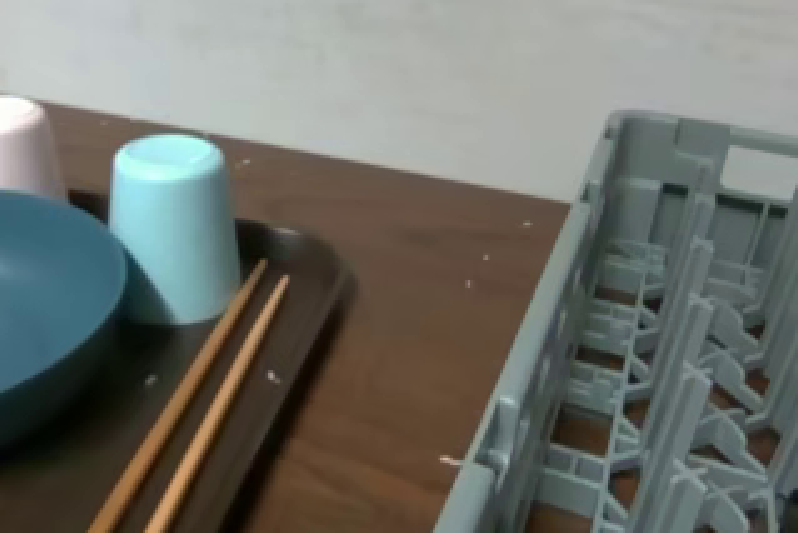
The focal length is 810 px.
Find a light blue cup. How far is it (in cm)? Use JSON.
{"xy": [173, 223], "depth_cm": 40.8}
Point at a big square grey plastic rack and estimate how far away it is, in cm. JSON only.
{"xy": [796, 336], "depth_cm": 36.7}
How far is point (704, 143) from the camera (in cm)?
48.5
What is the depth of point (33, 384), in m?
0.308
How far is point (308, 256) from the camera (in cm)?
49.2
